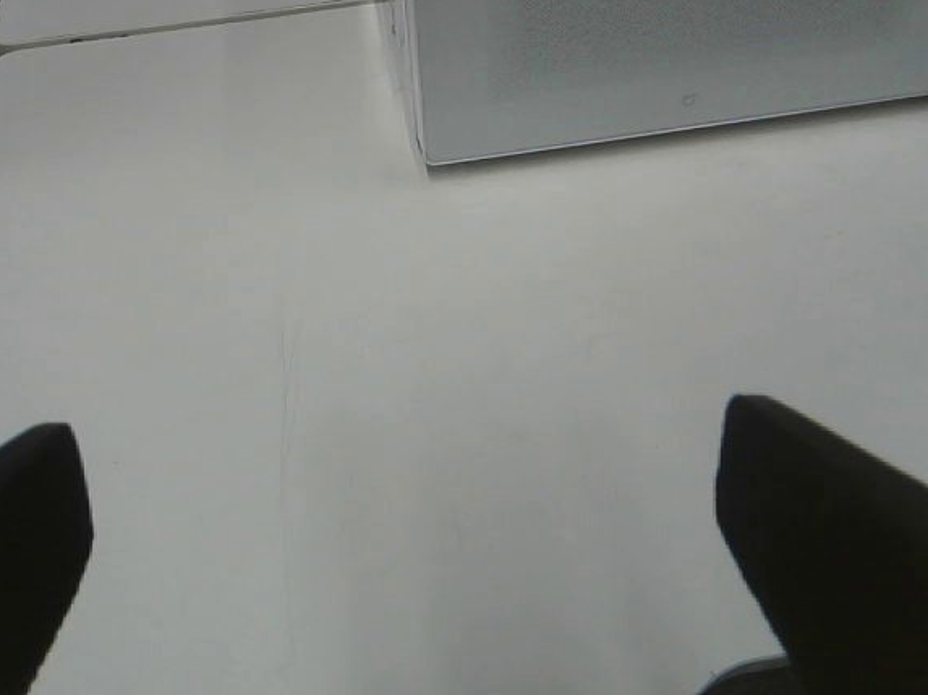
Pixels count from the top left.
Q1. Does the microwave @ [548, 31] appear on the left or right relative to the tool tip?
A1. right

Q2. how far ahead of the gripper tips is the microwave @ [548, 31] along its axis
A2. 376 mm

